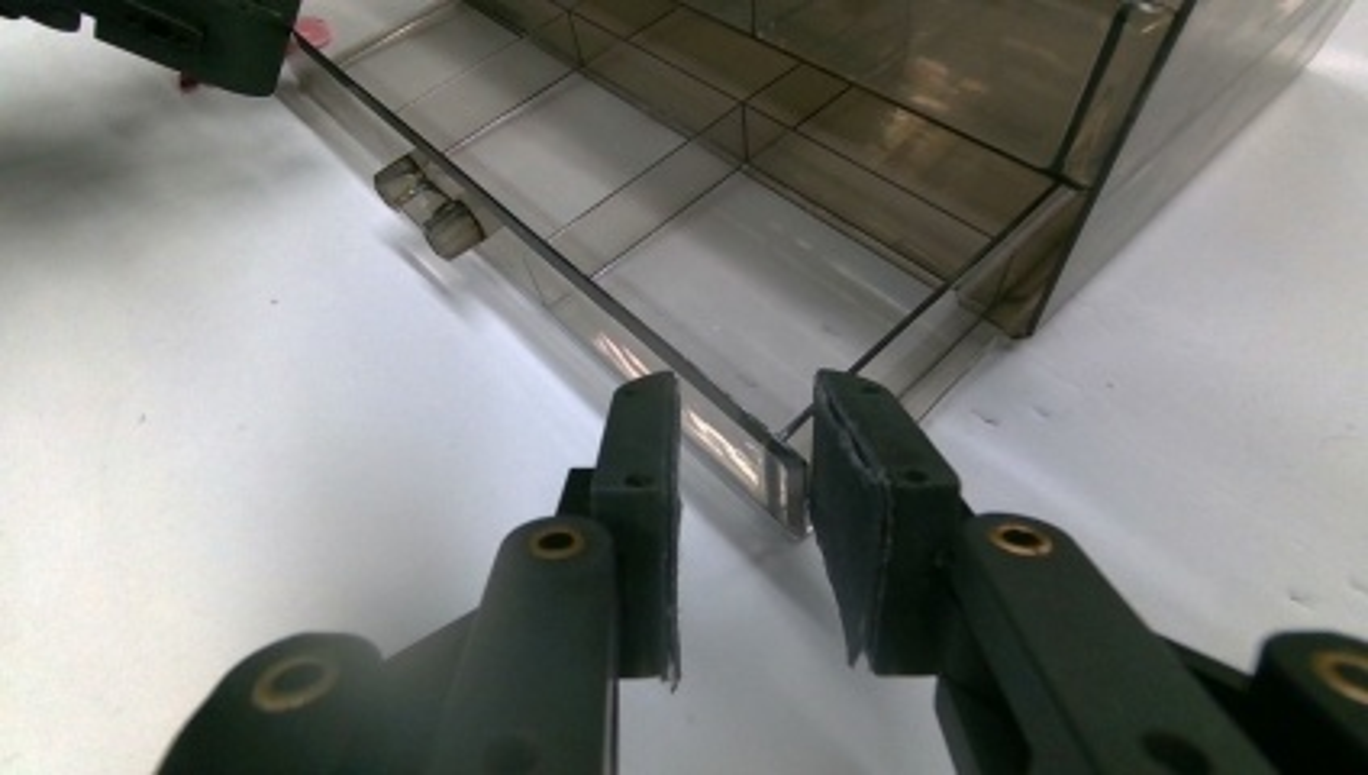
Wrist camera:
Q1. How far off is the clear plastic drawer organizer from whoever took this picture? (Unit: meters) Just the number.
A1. 0.178

